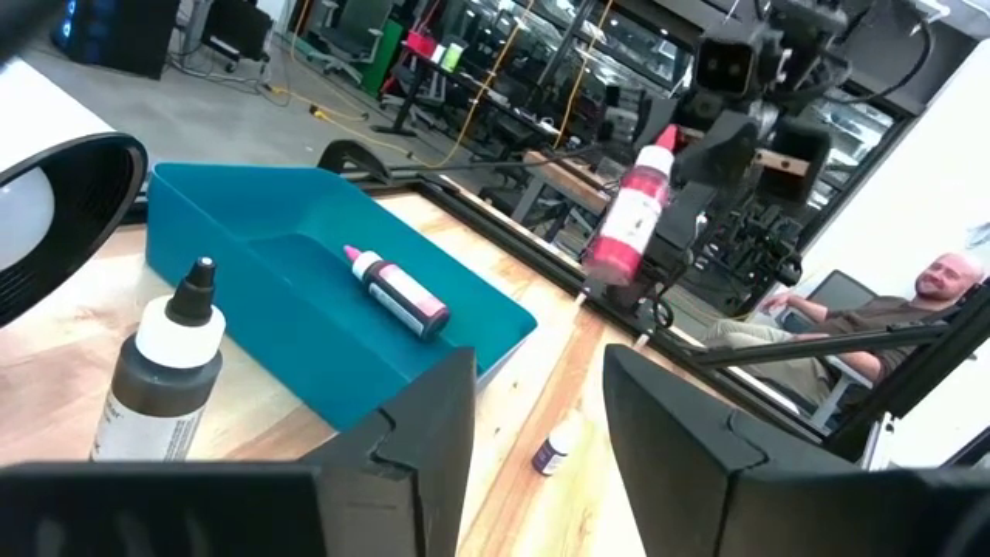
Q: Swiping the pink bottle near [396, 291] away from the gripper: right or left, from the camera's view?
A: Left
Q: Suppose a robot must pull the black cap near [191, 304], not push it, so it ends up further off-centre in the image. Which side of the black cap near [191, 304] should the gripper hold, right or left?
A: Left
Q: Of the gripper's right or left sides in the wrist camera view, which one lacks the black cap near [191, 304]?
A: Right
